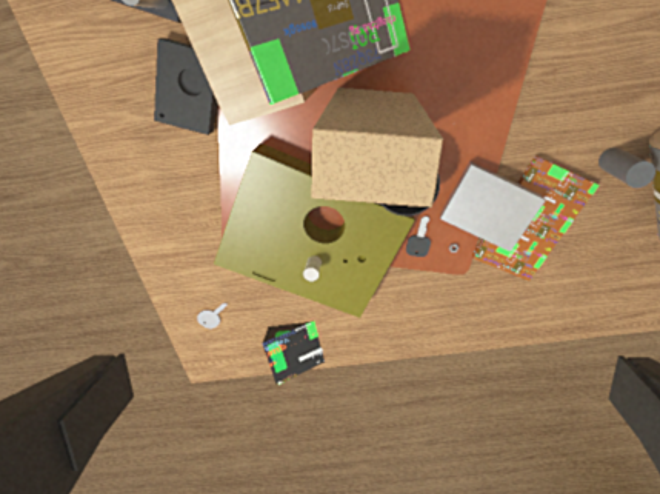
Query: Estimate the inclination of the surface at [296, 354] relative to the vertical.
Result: 63 degrees
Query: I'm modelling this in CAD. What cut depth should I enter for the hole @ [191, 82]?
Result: 0.2 inches
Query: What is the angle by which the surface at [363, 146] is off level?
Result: 0 degrees
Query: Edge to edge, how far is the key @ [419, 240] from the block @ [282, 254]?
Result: 0.6 inches
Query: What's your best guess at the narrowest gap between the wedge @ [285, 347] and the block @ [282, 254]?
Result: 2.3 inches
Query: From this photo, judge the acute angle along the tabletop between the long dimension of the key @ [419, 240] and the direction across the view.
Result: 82 degrees
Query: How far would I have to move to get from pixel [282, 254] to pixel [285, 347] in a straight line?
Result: 5.9 inches
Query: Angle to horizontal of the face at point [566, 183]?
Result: 0 degrees
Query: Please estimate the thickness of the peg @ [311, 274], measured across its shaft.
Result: 0.6 inches
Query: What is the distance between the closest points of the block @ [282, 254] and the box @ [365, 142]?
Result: 1.8 inches
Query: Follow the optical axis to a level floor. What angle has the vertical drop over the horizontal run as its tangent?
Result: 60 degrees
